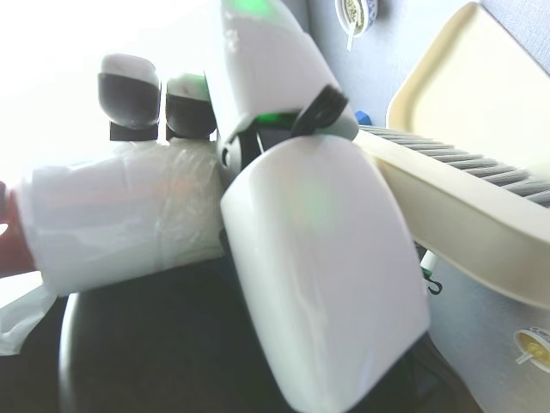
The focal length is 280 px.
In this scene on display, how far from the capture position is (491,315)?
29.8 cm

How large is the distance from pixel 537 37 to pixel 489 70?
2.9cm

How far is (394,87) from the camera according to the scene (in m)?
0.238

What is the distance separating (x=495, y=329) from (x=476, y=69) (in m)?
0.295

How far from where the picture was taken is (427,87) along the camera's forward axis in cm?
20.4

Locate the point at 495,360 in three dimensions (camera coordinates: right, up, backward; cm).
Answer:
(29.1, -18.5, -34.5)

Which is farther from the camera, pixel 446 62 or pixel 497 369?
pixel 497 369

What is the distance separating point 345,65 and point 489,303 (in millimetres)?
302

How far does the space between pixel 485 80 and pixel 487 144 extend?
45mm

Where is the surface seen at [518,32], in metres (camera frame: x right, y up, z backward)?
(0.126, 0.099, -0.132)

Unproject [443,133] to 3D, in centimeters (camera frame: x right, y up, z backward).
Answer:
(13.4, 7.0, -21.4)

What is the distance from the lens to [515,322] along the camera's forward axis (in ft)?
0.873

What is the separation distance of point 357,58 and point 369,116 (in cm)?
6.2

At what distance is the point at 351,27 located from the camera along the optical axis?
0.213 meters

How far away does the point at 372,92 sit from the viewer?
0.271 meters

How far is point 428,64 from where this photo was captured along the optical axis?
0.185 m

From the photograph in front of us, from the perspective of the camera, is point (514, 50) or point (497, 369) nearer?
point (514, 50)

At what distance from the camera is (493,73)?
0.503 feet

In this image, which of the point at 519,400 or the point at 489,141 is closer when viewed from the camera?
the point at 489,141

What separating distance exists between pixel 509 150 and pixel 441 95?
0.061 meters

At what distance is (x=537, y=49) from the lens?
129 mm
